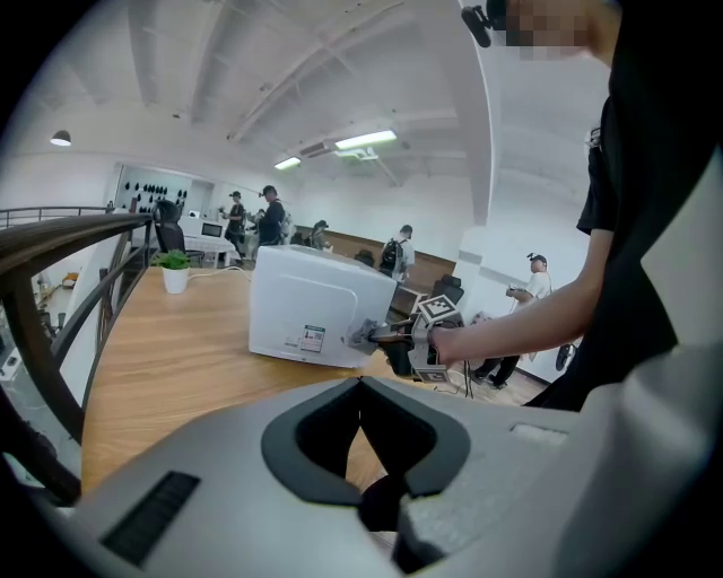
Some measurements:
Q1. Which object lies further away from the lens, the spot at pixel (316, 369) or the spot at pixel (328, 151)?
(A) the spot at pixel (316, 369)
(B) the spot at pixel (328, 151)
A1. B

Q2. Could you check which is nearer to the camera, the microwave at (305, 309) or the spot at pixel (460, 242)?
(A) the microwave at (305, 309)
(B) the spot at pixel (460, 242)
A2. A

Q3. Say whether the spot at pixel (238, 183) is located less than 7 m from the camera that shot this.
(A) Yes
(B) No
A3. A

Q4. Depth of the spot at pixel (305, 228) from the viewer?
(A) 4.99 m
(B) 1.84 m
(C) 3.03 m
A4. A

